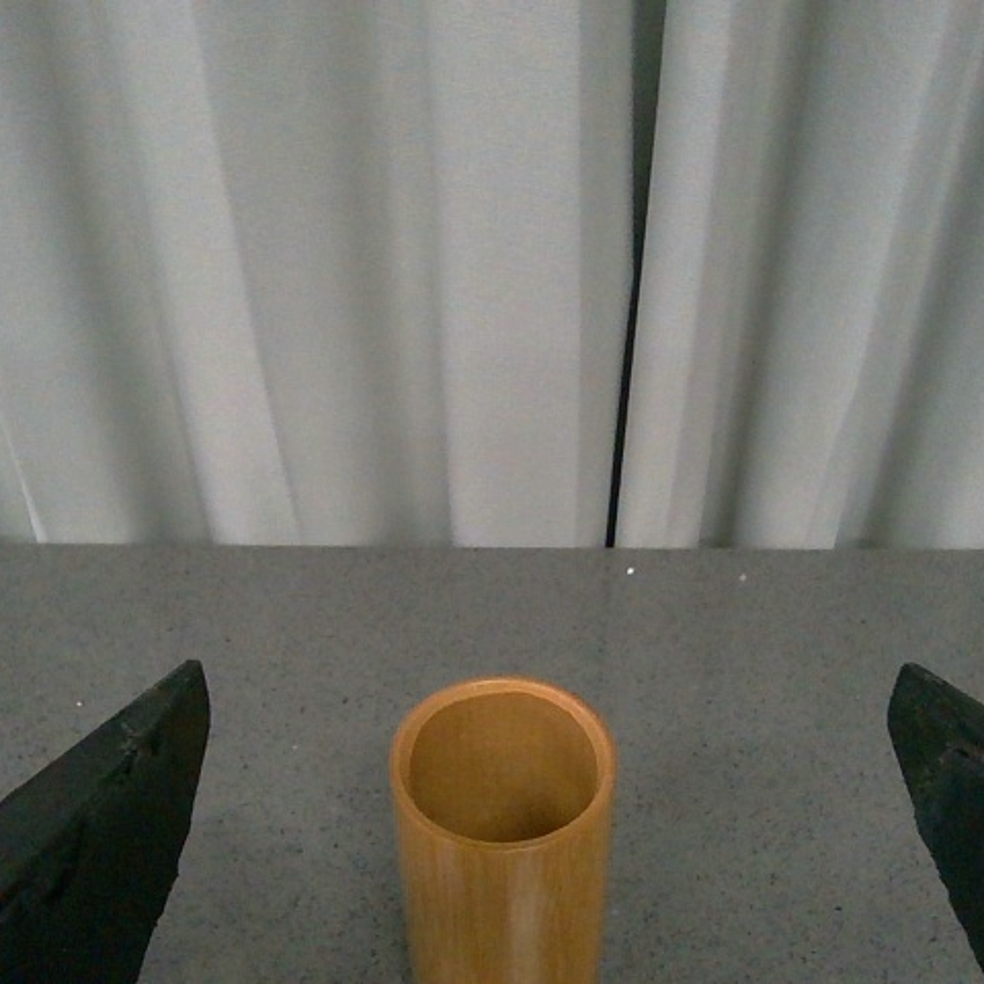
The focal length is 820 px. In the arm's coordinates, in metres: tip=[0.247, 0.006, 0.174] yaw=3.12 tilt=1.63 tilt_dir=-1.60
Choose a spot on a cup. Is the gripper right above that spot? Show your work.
Cup: at (503, 759)
Spot straight below the gripper: below the image
Error right in the image: about 0.001 m
Error up in the image: about 0.169 m
Image right, in the arm's axes = (cos(yaw), sin(yaw)) = (cos(3.12), sin(3.12)) = (-1.000, 0.022)
Image up, in the arm's axes = (-sin(yaw), cos(yaw)) = (-0.022, -1.000)
Move = error right * image right + error up * image up = 0.001 * (-1.000, 0.022) + 0.169 * (-0.022, -1.000) = (-0.005, -0.169) m
Target = tip + move = (0.247, 0.006) + (-0.005, -0.169) = (0.242, -0.163) m
Distance to move = sqrt((-0.005)^2 + (-0.169)^2) = 0.169 m
Lined up (within 0.02 m)? 0.169 >= 0.02, so no
